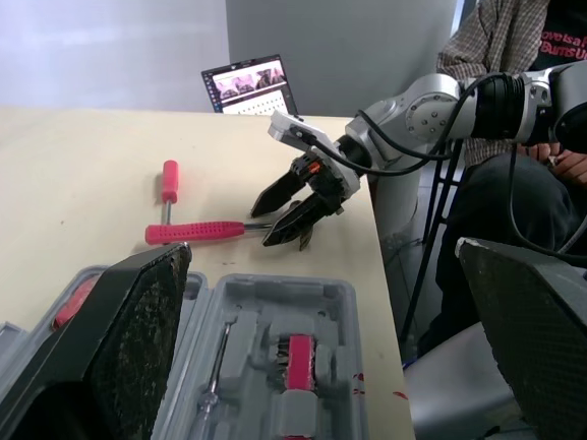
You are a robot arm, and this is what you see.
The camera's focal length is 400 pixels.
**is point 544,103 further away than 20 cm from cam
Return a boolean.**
True

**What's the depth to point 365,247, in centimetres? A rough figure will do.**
41 cm

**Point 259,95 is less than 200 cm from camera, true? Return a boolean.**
True

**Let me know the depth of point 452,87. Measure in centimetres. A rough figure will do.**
36 cm

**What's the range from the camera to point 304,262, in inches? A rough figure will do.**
15 in

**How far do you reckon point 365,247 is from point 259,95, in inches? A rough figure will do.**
31 in

